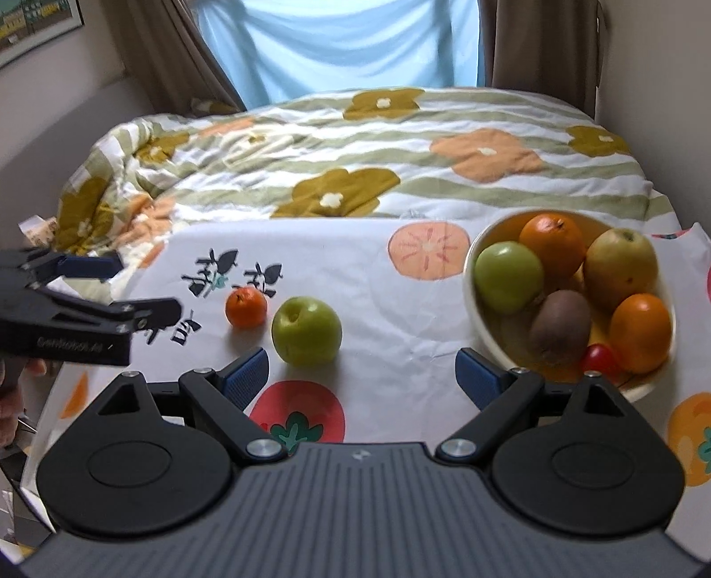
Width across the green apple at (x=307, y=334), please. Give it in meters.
0.051
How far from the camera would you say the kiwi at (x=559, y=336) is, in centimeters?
18.9
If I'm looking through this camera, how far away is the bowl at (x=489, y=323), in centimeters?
23.0
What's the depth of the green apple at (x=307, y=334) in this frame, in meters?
0.225
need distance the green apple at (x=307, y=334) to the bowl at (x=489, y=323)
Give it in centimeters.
13.2
